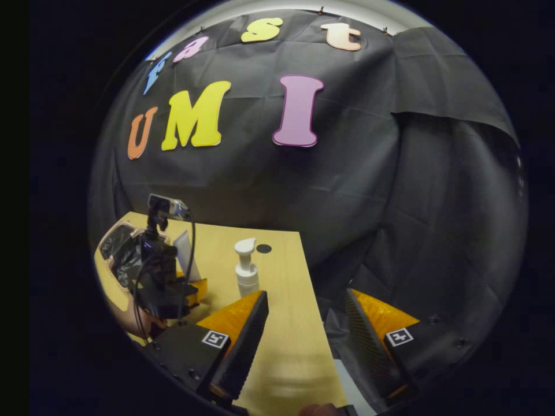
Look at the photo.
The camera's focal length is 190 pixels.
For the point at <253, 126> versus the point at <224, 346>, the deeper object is the point at <253, 126>.
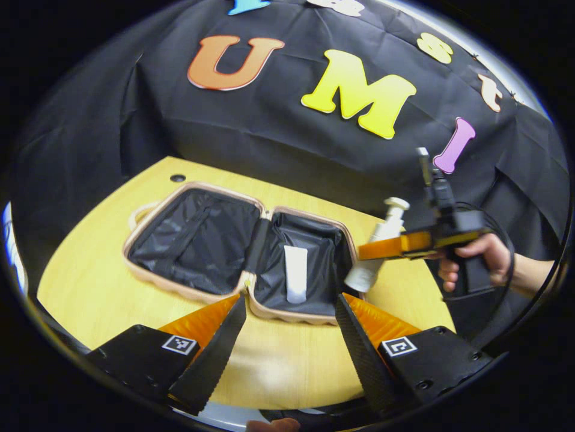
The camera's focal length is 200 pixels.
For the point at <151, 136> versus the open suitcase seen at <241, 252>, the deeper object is the point at <151, 136>.
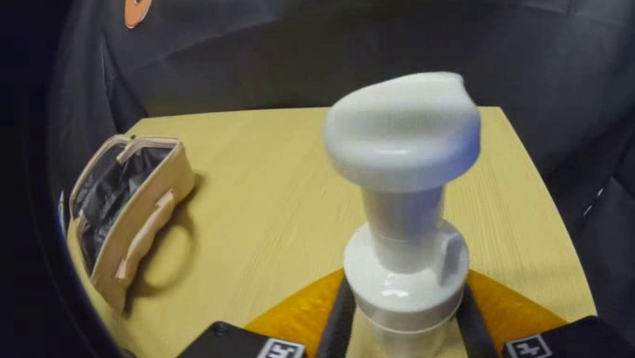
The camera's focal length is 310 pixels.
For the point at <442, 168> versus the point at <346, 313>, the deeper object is the point at <346, 313>.
